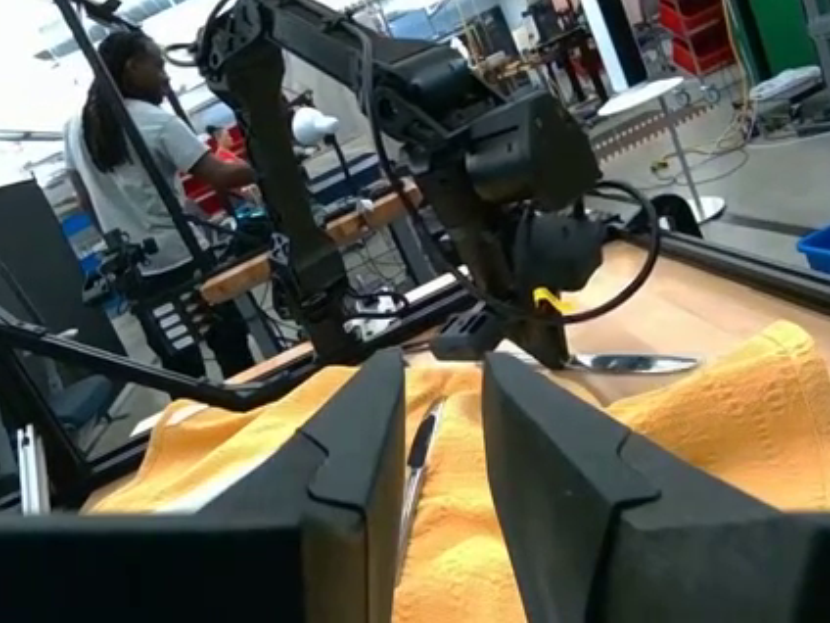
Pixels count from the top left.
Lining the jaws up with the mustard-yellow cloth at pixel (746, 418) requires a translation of 17.7 centimeters right and 13.5 centimeters down.
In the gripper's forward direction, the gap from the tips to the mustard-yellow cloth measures 18.9 centimeters.
